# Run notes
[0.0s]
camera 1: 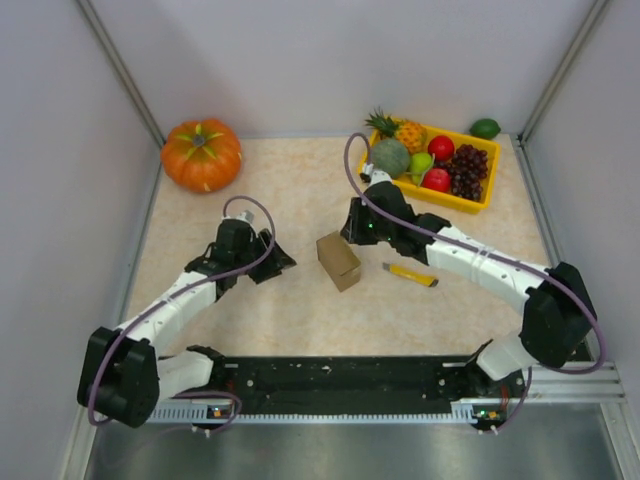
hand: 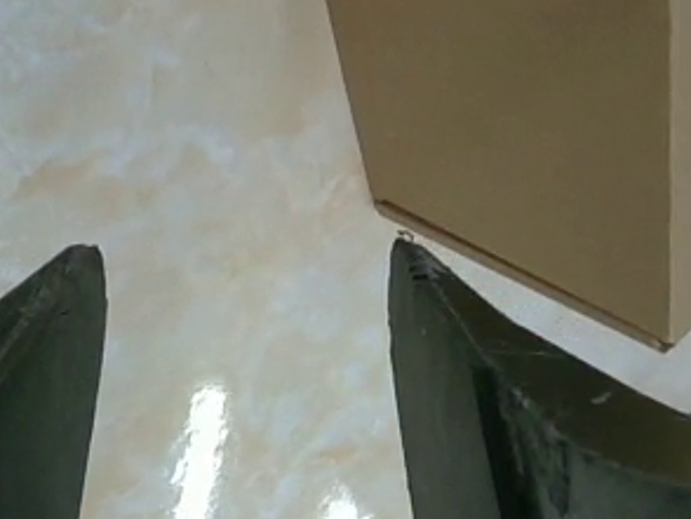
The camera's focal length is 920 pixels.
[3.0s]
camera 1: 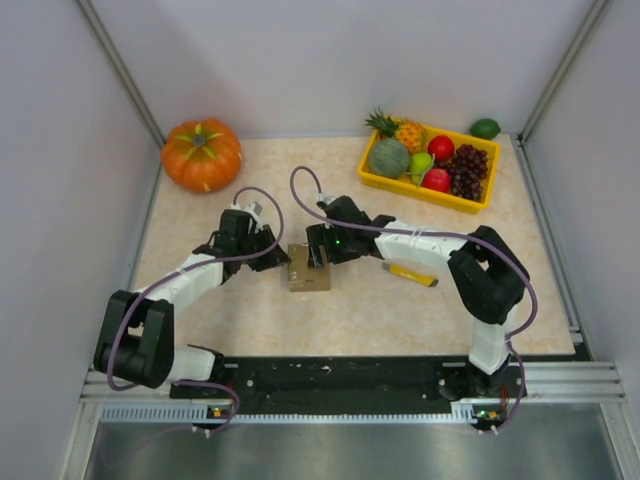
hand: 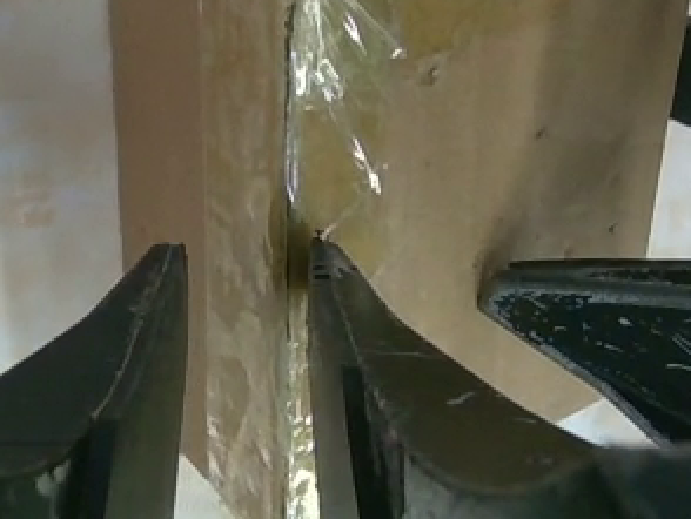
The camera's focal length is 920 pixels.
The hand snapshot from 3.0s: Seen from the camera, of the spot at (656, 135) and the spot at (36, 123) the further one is the spot at (656, 135).
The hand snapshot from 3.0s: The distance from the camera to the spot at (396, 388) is 91 millimetres.
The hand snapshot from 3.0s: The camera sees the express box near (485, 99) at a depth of 163 millimetres.
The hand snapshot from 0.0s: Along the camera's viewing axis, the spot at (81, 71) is 206 millimetres out.
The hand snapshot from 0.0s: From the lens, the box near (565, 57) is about 199 millimetres away.
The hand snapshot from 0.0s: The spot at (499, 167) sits 239 millimetres from the camera.
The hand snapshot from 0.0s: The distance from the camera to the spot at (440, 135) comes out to 249 millimetres.
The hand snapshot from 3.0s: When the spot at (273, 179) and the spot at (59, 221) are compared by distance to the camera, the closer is the spot at (273, 179).
